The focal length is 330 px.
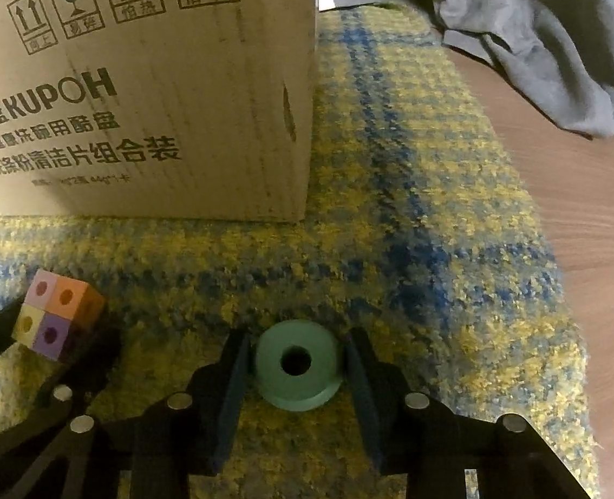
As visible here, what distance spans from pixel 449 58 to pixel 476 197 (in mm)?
186

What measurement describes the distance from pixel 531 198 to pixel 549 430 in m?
0.13

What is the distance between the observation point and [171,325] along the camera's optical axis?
135 millimetres

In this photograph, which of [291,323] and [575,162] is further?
[575,162]

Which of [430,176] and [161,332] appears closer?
[161,332]

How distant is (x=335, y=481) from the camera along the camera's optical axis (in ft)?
0.33

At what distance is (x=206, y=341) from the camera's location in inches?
5.17

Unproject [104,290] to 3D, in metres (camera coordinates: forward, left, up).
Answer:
(0.144, 0.101, -0.020)

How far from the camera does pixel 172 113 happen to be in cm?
10.2

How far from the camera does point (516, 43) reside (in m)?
0.24

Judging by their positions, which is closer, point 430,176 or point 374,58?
point 430,176

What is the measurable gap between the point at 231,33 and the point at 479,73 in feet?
0.94

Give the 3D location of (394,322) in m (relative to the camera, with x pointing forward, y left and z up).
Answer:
(0.134, -0.037, -0.030)

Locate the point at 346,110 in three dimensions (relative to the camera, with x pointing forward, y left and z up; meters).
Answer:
(0.211, -0.027, 0.094)

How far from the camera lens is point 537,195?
7.13 inches

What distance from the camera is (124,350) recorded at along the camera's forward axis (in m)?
0.13

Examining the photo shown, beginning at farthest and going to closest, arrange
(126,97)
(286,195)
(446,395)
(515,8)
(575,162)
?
(515,8) → (575,162) → (286,195) → (446,395) → (126,97)

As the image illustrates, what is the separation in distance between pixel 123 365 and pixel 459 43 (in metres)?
0.40

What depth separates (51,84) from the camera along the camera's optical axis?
0.278ft

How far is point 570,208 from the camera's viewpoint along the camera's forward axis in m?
0.18

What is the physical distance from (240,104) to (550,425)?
0.588ft

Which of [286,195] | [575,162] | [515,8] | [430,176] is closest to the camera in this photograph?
[286,195]

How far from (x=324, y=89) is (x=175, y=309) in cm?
18.3
